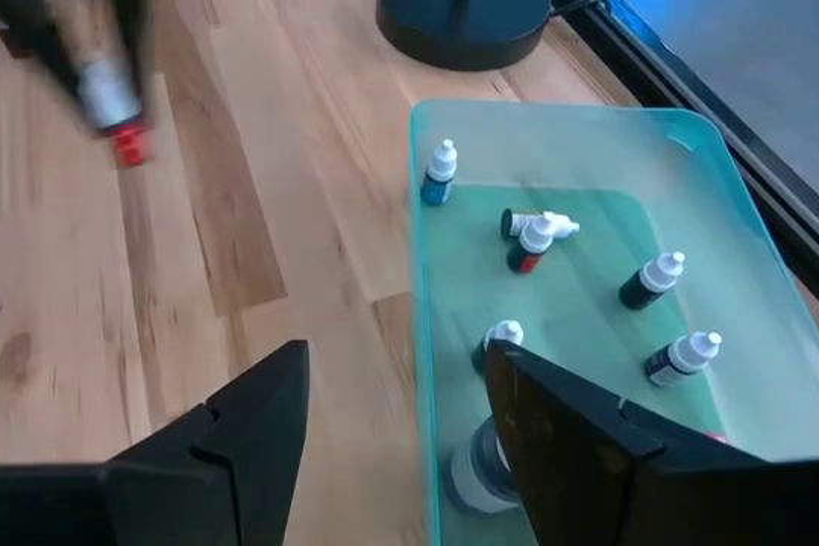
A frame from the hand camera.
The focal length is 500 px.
**Question:** To grasp the bottle at pixel (684, 357), what opening width is needed? Reply in plain English.
**Answer:** The real width of the bottle at pixel (684, 357) is roughly 1.9 centimetres.

**Question:** Sanity check: how long is the bottle at pixel (684, 357) really? Reply in plain English.
**Answer:** The true length of the bottle at pixel (684, 357), not its pixel size, is 4.5 centimetres.

